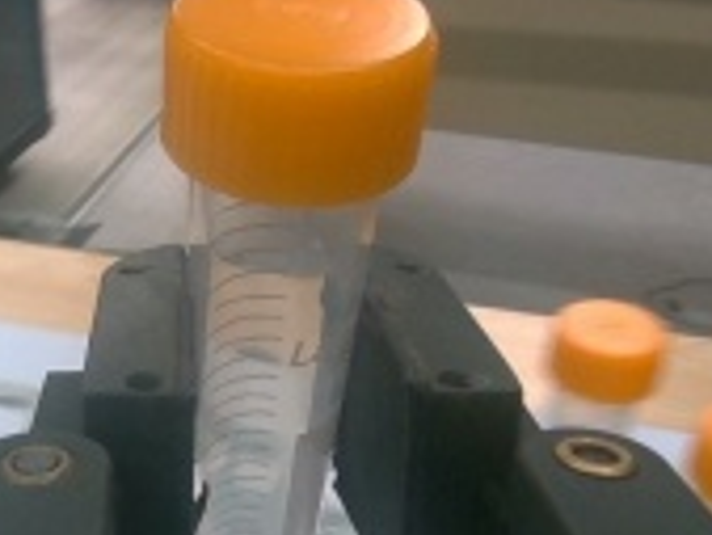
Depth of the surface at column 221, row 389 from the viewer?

0.08 meters

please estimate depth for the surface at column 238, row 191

0.06 meters

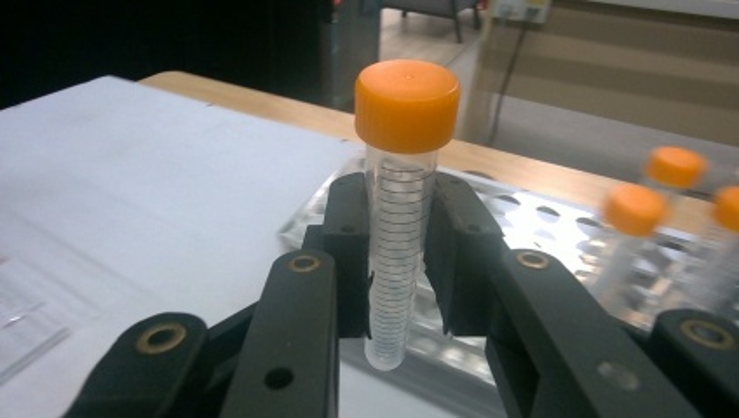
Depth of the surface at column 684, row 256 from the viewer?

0.19 meters

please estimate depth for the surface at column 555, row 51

1.29 meters

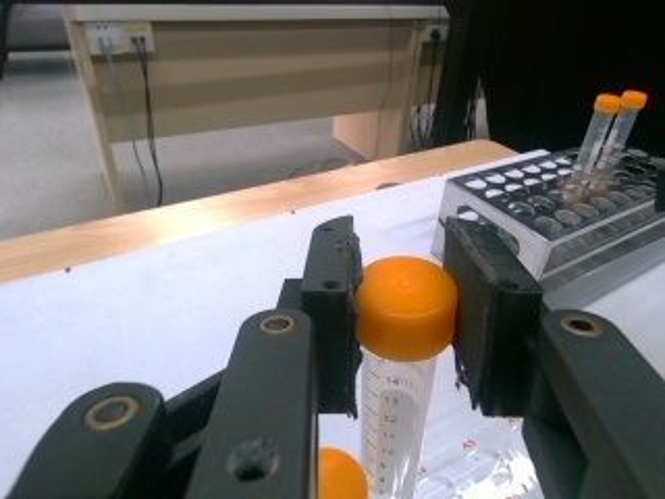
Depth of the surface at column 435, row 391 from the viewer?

0.28 meters

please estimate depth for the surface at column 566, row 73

1.23 meters

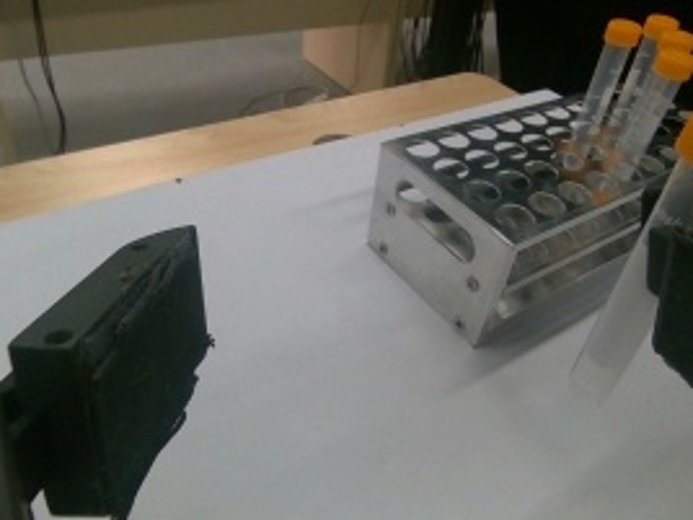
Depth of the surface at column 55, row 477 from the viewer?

0.07 meters

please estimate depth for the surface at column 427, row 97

0.59 meters

